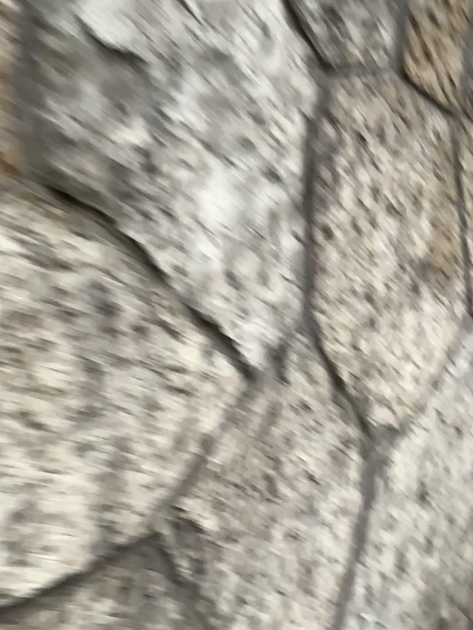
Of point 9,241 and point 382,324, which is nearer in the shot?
point 9,241

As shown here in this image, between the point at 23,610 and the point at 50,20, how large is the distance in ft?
1.83

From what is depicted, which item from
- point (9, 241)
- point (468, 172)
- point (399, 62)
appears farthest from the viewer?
point (468, 172)

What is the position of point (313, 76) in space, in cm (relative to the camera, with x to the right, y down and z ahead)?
(10, -31, 94)

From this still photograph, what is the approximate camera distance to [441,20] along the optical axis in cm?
117

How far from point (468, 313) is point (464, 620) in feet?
2.26

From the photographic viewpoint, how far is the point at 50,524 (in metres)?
0.74

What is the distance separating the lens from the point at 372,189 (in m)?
1.08

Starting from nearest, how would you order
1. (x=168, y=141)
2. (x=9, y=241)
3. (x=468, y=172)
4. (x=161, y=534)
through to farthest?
(x=9, y=241)
(x=168, y=141)
(x=161, y=534)
(x=468, y=172)

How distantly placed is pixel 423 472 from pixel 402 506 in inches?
2.9

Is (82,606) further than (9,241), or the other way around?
(82,606)

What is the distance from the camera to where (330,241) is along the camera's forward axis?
102cm

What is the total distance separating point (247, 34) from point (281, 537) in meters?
0.67

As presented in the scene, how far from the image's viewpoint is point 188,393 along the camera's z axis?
85 centimetres

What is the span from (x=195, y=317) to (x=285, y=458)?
0.29 metres

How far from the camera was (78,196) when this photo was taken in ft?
2.27

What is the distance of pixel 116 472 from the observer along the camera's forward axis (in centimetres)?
79

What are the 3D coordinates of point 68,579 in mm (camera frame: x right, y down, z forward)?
(-171, 269, 771)

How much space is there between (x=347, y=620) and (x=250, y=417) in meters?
0.50

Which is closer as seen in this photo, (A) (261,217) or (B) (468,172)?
(A) (261,217)

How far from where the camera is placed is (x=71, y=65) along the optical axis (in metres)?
0.67

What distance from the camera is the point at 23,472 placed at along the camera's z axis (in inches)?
27.6

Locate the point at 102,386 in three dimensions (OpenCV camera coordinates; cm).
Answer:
(-14, 7, 75)
